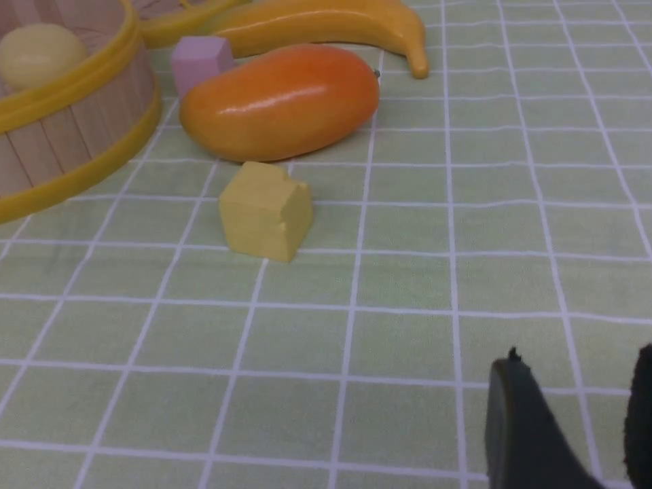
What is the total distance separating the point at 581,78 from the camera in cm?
43.3

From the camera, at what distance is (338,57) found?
14.66 inches

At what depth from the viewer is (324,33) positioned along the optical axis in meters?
0.494

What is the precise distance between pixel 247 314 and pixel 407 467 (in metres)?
0.107

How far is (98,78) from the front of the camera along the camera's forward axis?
36.2 cm

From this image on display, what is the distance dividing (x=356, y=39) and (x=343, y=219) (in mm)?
213

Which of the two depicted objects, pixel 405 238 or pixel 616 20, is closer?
pixel 405 238

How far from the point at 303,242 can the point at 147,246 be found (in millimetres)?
86

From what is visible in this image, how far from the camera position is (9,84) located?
0.403 meters

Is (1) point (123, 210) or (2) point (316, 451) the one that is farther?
(1) point (123, 210)

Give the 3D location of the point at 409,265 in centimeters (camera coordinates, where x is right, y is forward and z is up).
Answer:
(4.2, 31.1, -1.1)

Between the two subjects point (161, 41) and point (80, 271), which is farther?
point (161, 41)

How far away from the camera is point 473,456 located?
0.769 ft

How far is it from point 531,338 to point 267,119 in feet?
0.619

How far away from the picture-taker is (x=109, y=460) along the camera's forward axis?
244 millimetres

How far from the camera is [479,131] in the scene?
0.395 m

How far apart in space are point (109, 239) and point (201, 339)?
0.320ft

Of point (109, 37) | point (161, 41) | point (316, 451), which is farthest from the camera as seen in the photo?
point (161, 41)

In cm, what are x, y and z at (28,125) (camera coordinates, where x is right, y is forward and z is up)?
(-16.1, 34.0, 6.5)

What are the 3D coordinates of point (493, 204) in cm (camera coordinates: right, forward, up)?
(9.3, 34.1, 2.2)

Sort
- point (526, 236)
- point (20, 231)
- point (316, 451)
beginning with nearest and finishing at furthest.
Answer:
point (316, 451) → point (526, 236) → point (20, 231)

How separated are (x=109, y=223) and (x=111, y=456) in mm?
151

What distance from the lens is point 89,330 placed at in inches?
11.66
